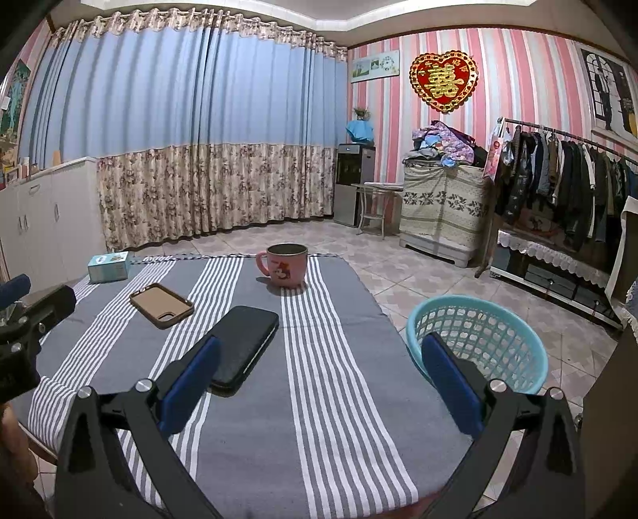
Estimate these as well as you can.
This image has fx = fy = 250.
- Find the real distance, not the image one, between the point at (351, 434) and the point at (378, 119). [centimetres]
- Roughly 320.8 cm.
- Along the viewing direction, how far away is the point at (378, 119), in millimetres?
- About 2641 mm from the camera.
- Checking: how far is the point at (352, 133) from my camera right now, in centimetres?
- Around 270.0 cm.
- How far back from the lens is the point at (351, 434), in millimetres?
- Estimated at 189 mm.
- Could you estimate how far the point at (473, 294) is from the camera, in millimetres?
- It's 1442 mm away.
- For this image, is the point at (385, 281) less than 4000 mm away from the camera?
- yes
